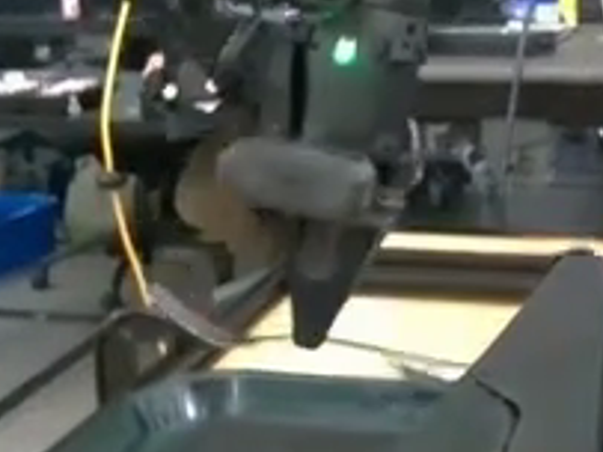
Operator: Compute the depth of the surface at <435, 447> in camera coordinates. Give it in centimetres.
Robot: That's 6.5 cm.
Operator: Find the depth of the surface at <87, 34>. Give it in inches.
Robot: 144.0 in.
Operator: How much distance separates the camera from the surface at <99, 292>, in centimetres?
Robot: I'd say 330.9 cm.
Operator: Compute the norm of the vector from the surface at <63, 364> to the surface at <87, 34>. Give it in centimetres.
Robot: Somewhere around 136.6 cm.
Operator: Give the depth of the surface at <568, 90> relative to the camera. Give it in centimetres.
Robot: 102.4 cm, roughly.
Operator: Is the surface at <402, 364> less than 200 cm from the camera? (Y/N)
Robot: Y
